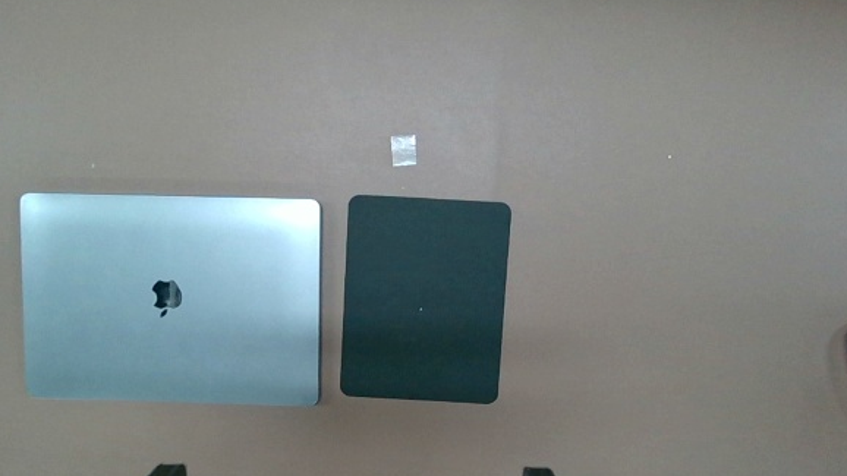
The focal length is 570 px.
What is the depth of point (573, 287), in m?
0.575
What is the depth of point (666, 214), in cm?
56.6
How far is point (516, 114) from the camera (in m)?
0.561
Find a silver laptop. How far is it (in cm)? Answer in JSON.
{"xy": [160, 296], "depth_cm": 57.5}
